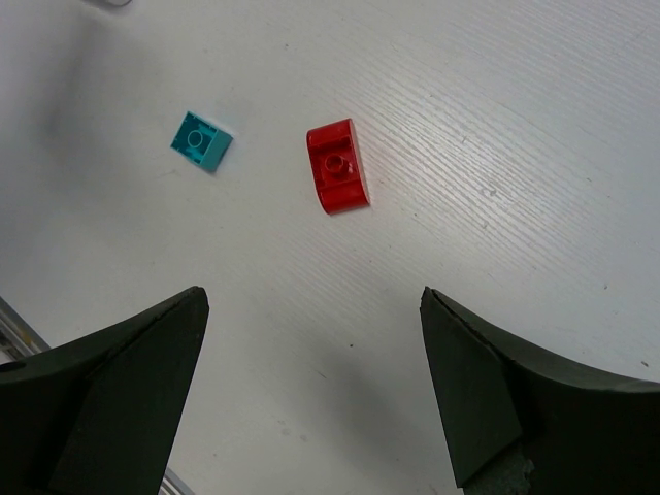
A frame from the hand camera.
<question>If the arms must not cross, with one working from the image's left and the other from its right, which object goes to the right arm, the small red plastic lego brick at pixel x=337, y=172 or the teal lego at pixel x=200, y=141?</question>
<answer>the small red plastic lego brick</answer>
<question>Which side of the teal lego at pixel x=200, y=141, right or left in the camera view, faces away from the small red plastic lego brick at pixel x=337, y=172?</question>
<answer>left</answer>
